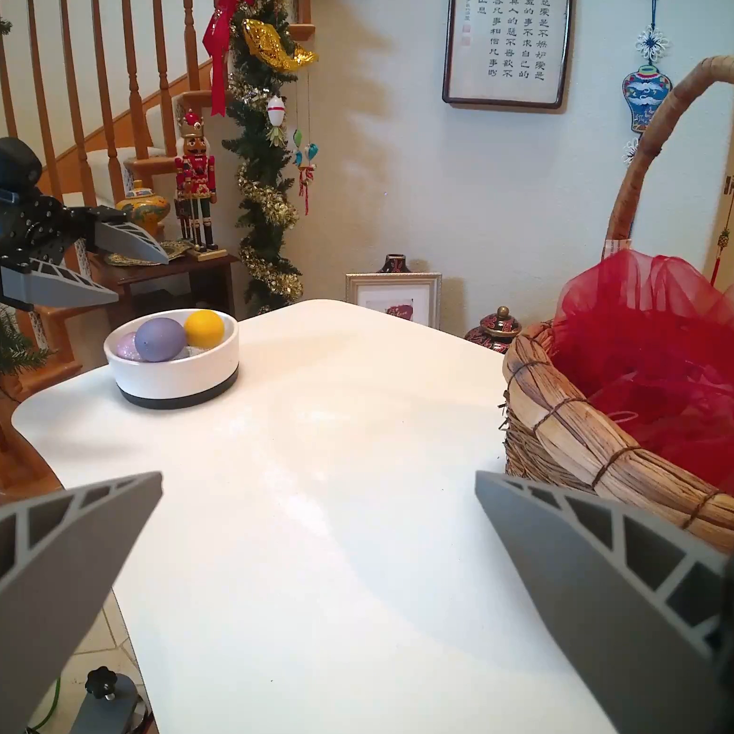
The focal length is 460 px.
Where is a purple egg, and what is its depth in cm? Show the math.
Location: (161, 341)
Edges: (135, 347), (184, 332)
Size in pixels = √((184 - 135)² + (347 - 332)²) = 51 px
Real size ≈ 4.5 cm
Depth = focal length × real size / size in pixels = 460 × 4.5 / 51 = 40.6 cm
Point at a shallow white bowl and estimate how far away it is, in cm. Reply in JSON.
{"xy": [178, 383], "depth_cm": 42.4}
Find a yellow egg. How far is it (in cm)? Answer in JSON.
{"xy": [203, 328], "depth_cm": 45.6}
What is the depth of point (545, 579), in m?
0.080
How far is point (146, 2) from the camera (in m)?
1.213
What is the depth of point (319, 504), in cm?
32.6
